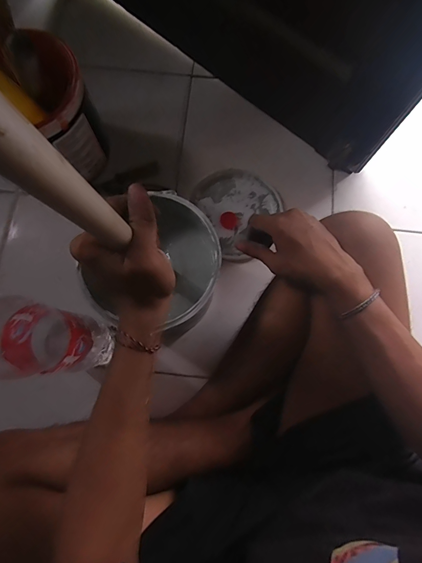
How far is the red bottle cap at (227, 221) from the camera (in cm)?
61.9
